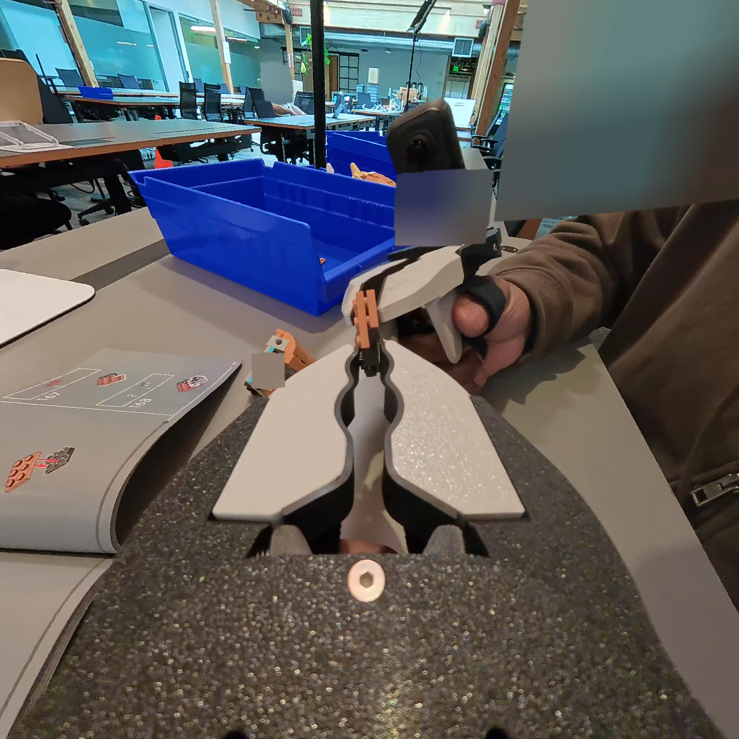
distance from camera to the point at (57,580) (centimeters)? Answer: approximately 14.3 centimeters
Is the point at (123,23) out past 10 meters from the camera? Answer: no
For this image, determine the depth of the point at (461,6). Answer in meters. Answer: approximately 4.842 meters
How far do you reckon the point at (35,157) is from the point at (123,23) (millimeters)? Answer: approximately 6238 millimeters
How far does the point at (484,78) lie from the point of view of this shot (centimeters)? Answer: approximately 483.6 centimeters
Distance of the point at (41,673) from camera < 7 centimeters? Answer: no
